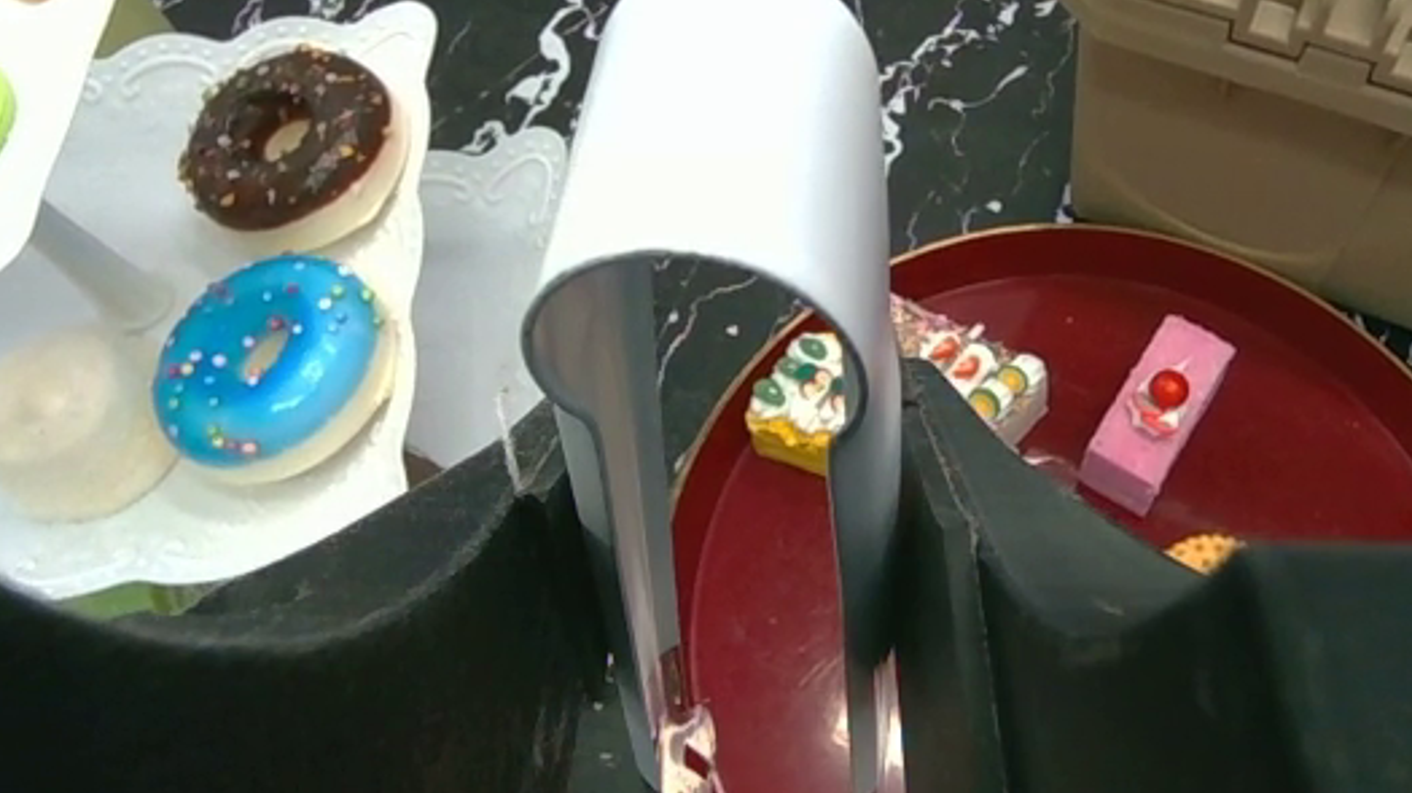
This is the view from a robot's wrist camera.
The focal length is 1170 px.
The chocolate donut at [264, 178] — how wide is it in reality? 6.5 centimeters
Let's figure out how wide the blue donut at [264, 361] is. 6.5 centimeters
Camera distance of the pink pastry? 41.1 centimeters
